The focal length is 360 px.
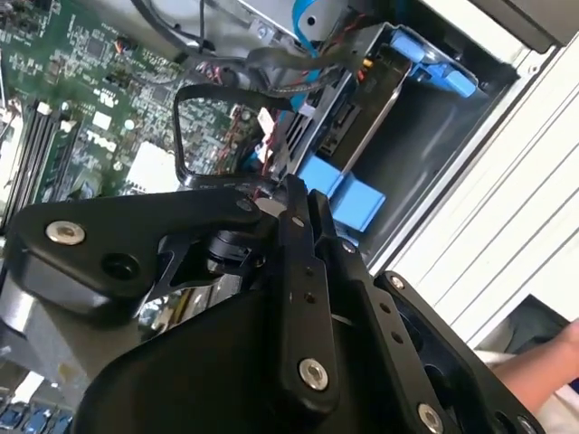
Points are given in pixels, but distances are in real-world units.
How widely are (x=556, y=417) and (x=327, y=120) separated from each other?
67.4 centimetres

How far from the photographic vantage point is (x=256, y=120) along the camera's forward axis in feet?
1.039

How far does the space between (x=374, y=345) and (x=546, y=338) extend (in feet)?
2.489

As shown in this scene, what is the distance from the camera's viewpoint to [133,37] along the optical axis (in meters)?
0.296

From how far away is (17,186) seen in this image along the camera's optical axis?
32.4cm

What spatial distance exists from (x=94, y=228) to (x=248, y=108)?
25.4 cm

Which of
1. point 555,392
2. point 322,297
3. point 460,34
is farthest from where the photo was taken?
point 555,392

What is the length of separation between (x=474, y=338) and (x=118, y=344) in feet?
1.626

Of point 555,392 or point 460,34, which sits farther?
point 555,392

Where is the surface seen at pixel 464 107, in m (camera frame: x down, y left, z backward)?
(-0.062, -0.100, -0.202)

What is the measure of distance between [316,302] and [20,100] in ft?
1.123

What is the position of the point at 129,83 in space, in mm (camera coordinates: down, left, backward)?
(-112, 134, -301)

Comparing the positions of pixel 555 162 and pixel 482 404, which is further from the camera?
pixel 555 162

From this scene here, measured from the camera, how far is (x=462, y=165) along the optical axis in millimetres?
186

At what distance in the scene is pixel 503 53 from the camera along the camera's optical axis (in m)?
0.163

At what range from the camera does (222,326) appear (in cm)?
7.6

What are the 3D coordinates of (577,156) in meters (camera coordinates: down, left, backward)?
(-0.059, -0.292, -0.357)

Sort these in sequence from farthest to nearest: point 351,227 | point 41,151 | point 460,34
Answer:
point 41,151, point 351,227, point 460,34

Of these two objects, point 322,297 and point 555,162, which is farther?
point 555,162

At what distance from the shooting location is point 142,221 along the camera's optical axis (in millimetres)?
85

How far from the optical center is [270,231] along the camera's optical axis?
0.374ft

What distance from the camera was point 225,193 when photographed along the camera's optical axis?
4.53 inches

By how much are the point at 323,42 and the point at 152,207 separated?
17.8 cm
